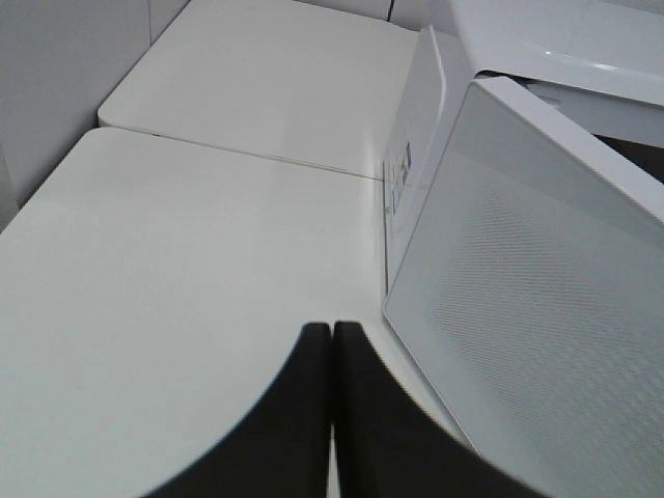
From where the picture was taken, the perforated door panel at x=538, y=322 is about 12.4 in away.
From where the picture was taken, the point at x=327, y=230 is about 22.2 in away.
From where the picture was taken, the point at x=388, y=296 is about 18.2 in away.
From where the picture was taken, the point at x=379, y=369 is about 3.7 in away.
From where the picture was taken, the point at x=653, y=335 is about 9.9 in away.
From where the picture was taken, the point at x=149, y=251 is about 19.5 in away.
